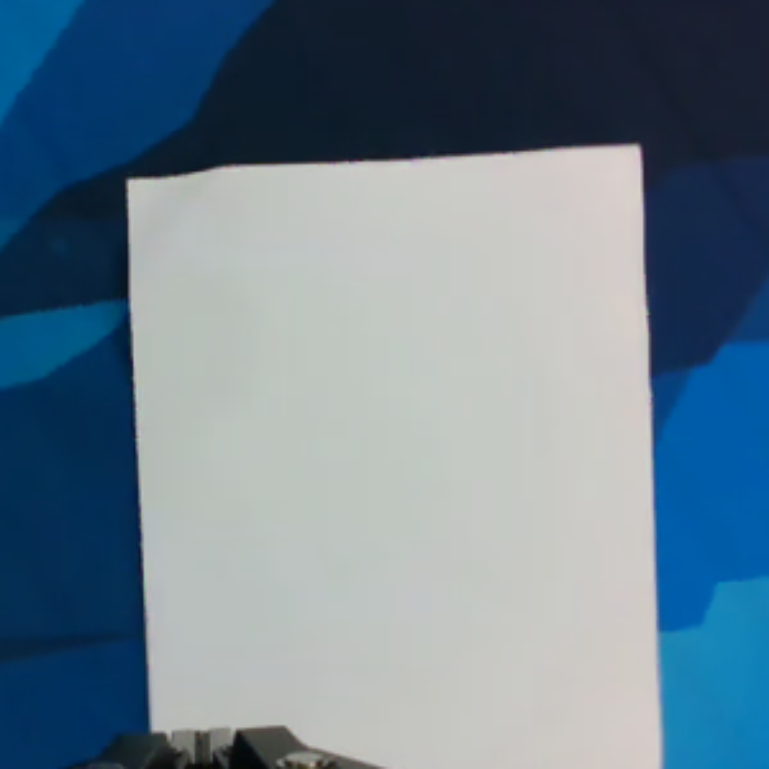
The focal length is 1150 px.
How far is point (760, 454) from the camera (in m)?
0.482
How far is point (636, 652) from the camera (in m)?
0.483
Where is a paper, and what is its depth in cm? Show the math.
Location: (390, 324)
Edge pixels: (144, 528), (651, 508)
Size in the image = sqrt((651 - 144)^2 + (528 - 508)^2) = 507 px
Actual size ≈ 20.9 cm
Depth = focal length * actual size / size in the image = 1150 * 20.9 / 507 = 47.4 cm
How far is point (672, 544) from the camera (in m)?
0.482
